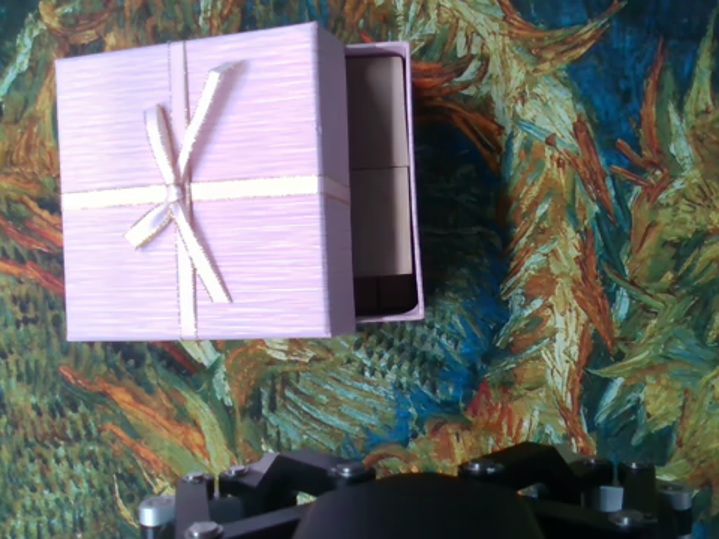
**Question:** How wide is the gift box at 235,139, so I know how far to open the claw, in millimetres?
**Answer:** 185 mm

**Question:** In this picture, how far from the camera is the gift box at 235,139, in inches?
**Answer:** 13.1 in

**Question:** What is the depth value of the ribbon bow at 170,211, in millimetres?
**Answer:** 343 mm

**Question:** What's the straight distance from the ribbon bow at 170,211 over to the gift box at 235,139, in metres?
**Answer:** 0.051 m

